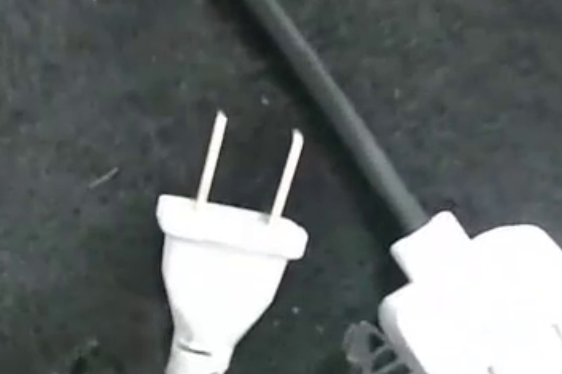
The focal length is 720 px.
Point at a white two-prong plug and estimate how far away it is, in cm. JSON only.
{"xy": [225, 263], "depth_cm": 11.4}
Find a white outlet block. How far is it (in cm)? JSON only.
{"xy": [551, 350], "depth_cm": 11.0}
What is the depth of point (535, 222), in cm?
12.7
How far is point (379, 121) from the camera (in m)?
0.13
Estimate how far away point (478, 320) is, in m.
0.11
